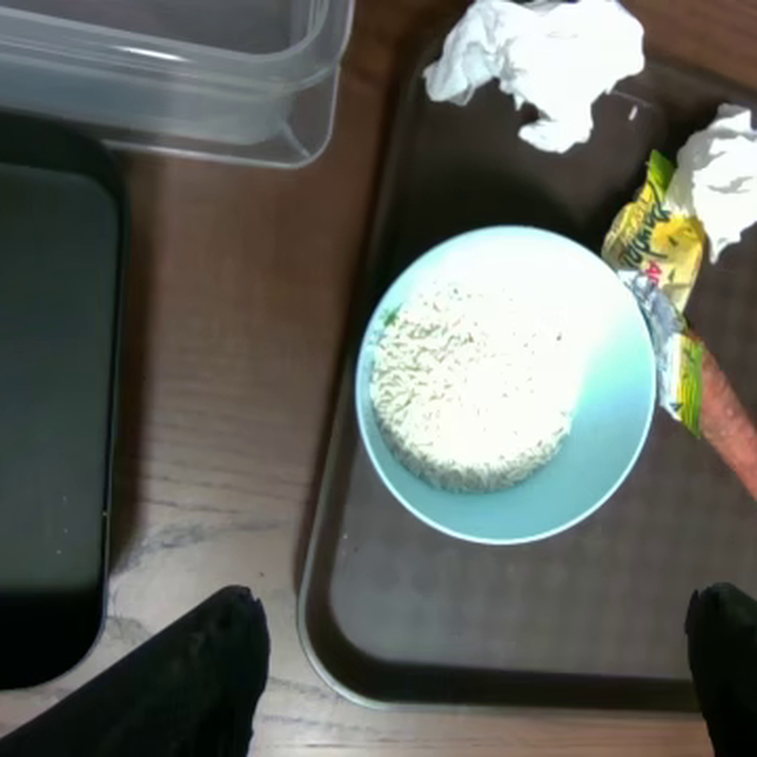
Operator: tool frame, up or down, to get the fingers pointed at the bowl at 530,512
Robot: Shift down.
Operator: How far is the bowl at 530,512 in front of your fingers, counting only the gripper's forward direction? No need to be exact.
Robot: 16 centimetres forward.
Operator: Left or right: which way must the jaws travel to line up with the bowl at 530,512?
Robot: Right, I think.
